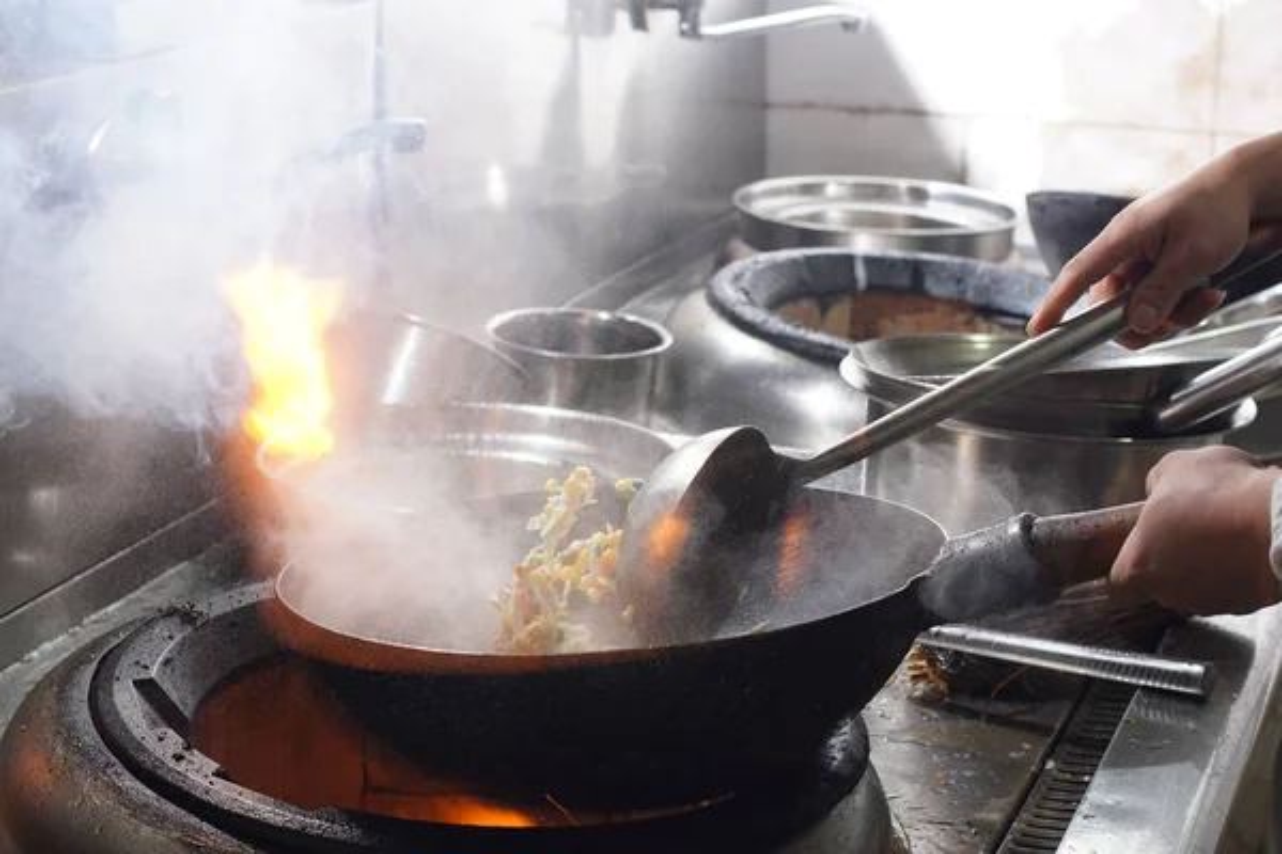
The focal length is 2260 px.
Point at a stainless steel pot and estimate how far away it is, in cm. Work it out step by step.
Location: (1009, 455)
Opposite edges: (877, 455), (1244, 425)
Apparent size = √((1244 − 877)² + (455 − 425)²) = 368 px
True size ≈ 26.5 cm
Distance = focal length × true size / apparent size = 2260 × 26.5 / 368 = 162.7 cm
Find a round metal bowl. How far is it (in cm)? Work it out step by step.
Location: (1026, 404)
Opposite edges: (842, 361), (1248, 421)
Apparent size = √((1248 − 842)² + (421 − 361)²) = 410 px
True size ≈ 29.6 cm
Distance = focal length × true size / apparent size = 2260 × 29.6 / 410 = 163.2 cm
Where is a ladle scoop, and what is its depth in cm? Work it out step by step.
Location: (759, 477)
Opposite edges: (618, 579), (1253, 252)
Apparent size = √((1253 − 618)² + (579 − 252)²) = 714 px
True size ≈ 43.7 cm
Distance = focal length × true size / apparent size = 2260 × 43.7 / 714 = 138.3 cm
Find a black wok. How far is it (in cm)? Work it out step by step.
Location: (695, 688)
Opposite edges: (368, 726), (1118, 547)
Apparent size = √((1118 − 368)² + (726 − 547)²) = 771 px
True size ≈ 41.5 cm
Distance = focal length × true size / apparent size = 2260 × 41.5 / 771 = 121.6 cm
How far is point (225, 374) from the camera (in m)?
1.697
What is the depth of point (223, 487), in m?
1.732
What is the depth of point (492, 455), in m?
1.659
